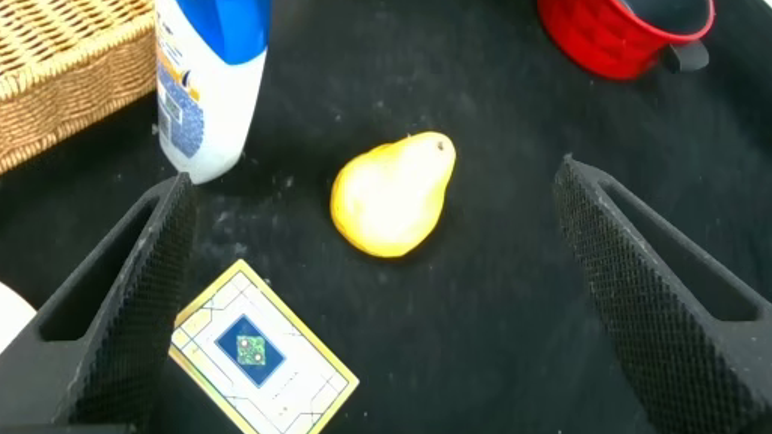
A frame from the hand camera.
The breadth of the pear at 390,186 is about 6.4 centimetres.
